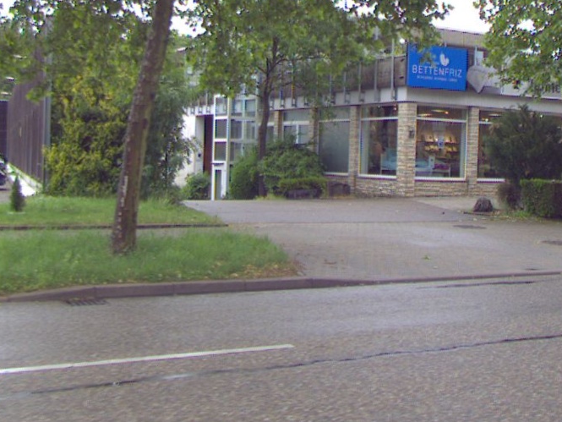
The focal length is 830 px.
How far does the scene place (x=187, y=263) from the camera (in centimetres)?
1096

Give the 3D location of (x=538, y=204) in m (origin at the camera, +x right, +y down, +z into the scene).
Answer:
(6.77, -0.18, 22.16)

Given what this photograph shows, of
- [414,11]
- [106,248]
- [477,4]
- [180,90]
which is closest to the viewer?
[106,248]

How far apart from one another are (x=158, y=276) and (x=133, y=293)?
25.8 inches

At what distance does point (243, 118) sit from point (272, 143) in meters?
6.47

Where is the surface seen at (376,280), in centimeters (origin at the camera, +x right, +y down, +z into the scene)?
(128, 89, 1135)

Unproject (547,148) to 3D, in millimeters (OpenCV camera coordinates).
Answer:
(7441, -1702, 23549)

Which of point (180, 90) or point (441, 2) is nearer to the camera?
point (441, 2)

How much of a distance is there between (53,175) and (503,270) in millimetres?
13380

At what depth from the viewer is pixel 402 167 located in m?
30.2

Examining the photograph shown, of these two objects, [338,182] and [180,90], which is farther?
[338,182]

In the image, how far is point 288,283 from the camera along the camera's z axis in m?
11.1

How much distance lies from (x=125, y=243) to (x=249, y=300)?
331 cm

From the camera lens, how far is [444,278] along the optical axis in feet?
37.5

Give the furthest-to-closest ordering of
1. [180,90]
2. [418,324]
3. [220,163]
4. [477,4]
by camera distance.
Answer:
1. [220,163]
2. [477,4]
3. [180,90]
4. [418,324]

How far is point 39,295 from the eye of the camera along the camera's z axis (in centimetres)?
962

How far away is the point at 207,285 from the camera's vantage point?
10.6m

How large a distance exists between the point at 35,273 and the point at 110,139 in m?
12.6

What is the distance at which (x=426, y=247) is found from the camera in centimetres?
1481

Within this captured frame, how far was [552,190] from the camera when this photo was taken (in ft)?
72.1

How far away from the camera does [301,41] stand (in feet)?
96.8

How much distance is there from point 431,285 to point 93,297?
14.2ft

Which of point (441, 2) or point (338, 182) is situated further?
point (338, 182)
